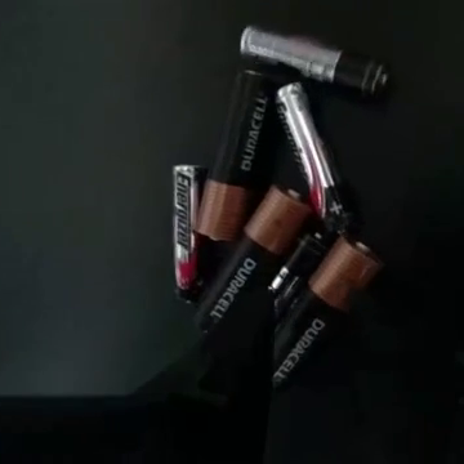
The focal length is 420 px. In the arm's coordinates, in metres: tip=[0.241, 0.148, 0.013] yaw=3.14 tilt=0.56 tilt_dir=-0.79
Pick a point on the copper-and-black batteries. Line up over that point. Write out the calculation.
Copper-and-black batteries: at (300, 355)
Going straight down, the gripper lands at: (320, 304)
Offset right in the picture ≈ -0.007 m
Offset up in the picture ≈ -0.015 m
Picture right, in the arm's axes = (cos(yaw), sin(yaw)) = (cos(3.14), sin(3.14)) = (-1.000, 0.002)
Picture up, in the arm's axes = (-sin(yaw), cos(yaw)) = (-0.002, -1.000)
Move = offset right * picture right + offset up * picture up = -0.007 * (-1.000, 0.002) + (-0.015) * (-0.002, -1.000) = (0.007, 0.015) m
Goal = tip + move = (0.241, 0.148) + (0.007, 0.015) = (0.248, 0.163) m
Length of the move = sqrt(0.007^2 + 0.015^2) = 0.017 m
Already lined up (within 0.02 m)? 0.017 < 0.02, so yes
